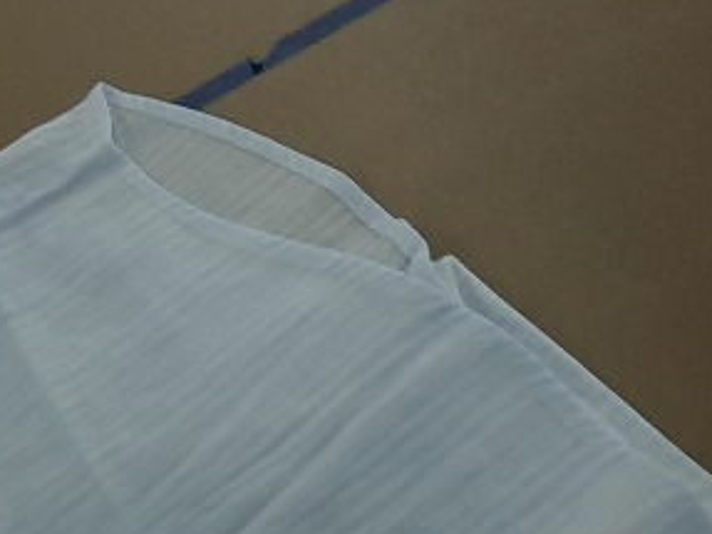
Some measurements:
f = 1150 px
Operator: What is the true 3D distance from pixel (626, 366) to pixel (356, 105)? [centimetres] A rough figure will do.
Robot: 14 centimetres
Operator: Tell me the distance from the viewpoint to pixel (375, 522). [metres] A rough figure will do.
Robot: 0.37 metres
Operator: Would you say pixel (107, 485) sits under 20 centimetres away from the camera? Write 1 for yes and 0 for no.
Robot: 0
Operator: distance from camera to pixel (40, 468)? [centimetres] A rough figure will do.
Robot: 39 centimetres
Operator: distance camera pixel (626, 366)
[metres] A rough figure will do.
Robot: 0.38 metres
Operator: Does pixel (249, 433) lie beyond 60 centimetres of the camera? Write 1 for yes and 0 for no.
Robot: 0
